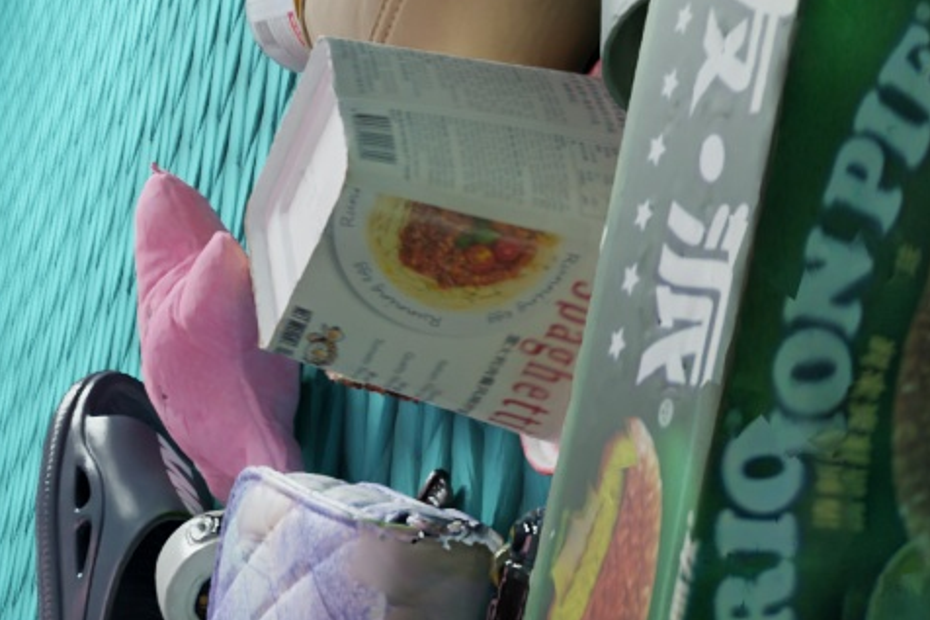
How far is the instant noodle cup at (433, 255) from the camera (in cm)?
56.5
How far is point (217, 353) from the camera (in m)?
0.838
